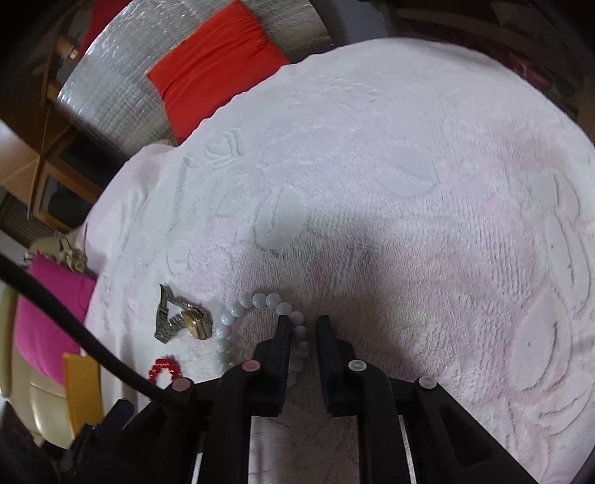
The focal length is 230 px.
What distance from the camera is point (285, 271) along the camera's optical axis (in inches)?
5.69

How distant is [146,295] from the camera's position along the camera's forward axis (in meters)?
0.215

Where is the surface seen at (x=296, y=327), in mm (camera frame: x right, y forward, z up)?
(-2, 121, -35)

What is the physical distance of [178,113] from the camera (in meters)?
0.501

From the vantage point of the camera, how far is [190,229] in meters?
0.213

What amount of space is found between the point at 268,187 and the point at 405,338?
0.152 metres

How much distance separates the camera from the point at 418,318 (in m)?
0.101

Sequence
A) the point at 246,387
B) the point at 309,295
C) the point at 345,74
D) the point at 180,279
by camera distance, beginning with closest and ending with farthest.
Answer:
the point at 246,387, the point at 309,295, the point at 180,279, the point at 345,74

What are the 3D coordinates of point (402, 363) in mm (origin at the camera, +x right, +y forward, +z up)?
(49, 96, -49)

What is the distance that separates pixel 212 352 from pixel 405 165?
189 millimetres

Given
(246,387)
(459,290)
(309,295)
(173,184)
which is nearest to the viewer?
(246,387)

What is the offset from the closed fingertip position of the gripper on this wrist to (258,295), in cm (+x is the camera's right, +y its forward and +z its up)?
(-2.8, 1.4, 1.5)

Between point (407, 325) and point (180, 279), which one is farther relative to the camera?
point (180, 279)

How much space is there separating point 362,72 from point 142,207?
0.461 metres

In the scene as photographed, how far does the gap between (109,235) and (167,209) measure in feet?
1.206

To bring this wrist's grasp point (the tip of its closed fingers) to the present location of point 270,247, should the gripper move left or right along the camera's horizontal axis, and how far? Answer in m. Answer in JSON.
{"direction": "left", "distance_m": 0.022}

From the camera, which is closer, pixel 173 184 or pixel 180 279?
pixel 180 279

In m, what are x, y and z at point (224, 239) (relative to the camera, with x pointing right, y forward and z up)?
(-0.063, 0.181, 0.019)

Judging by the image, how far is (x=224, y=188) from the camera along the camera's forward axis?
0.701 feet

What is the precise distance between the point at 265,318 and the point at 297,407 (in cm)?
5.7

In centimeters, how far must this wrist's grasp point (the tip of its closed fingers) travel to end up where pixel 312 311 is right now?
1.1

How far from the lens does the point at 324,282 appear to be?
0.430 feet

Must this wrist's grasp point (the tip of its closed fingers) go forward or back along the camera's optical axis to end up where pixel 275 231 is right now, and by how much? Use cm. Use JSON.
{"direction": "forward", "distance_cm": 3.1}

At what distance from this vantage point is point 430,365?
8.9 centimetres

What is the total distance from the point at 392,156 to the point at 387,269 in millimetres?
86

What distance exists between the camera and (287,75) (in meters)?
0.326

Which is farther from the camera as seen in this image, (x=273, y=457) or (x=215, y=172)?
(x=215, y=172)
